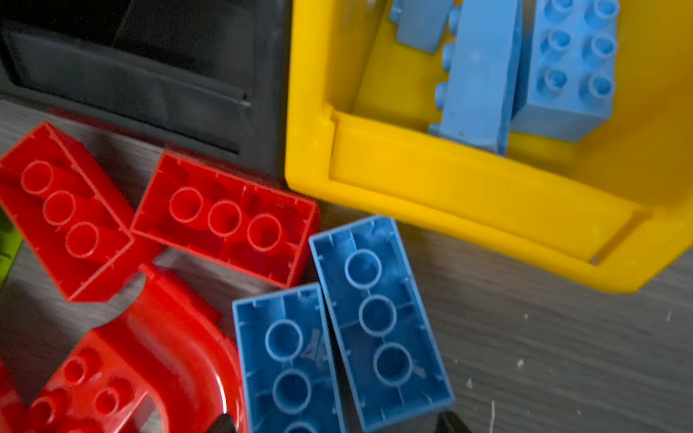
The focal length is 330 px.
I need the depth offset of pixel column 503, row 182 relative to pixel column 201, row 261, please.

around -3.9 cm

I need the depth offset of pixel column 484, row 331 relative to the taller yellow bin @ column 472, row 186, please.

around 2.8 cm

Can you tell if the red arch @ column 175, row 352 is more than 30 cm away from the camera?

no

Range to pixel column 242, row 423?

around 11.1 cm

